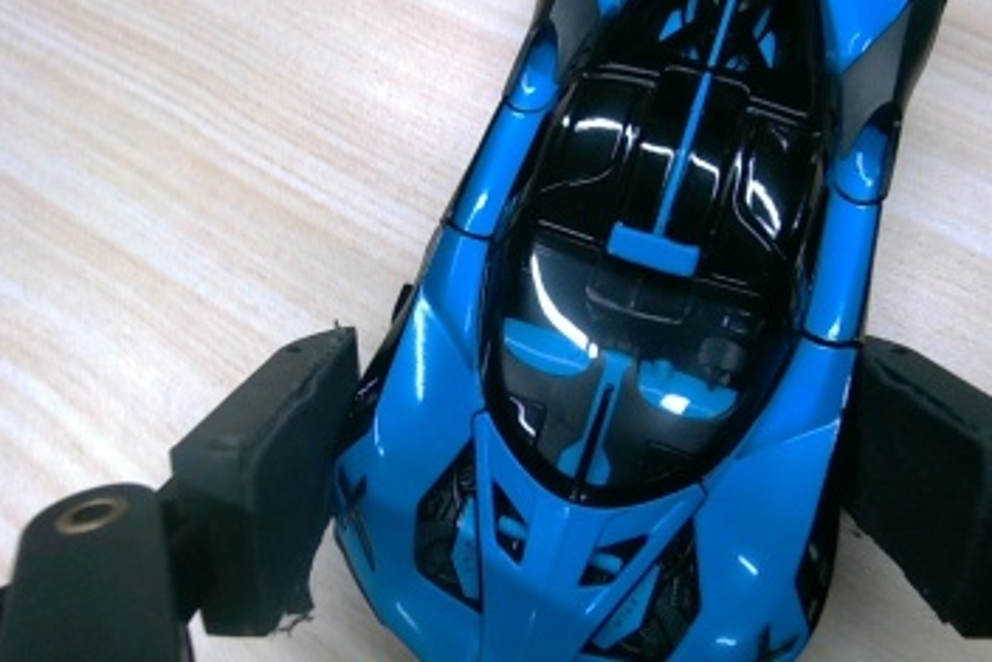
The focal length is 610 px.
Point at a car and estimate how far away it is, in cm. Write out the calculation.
Position in the image: (587, 511)
Edges: (422, 268), (856, 357)
Apparent size = √((856 - 422)² + (357 - 268)²) = 443 px
Physical size ≈ 5.6 cm
Depth = focal length · physical size / apparent size = 610 · 5.6 / 443 = 7.7 cm
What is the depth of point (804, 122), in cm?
7.8
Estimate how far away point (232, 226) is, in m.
0.124
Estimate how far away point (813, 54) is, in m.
0.077
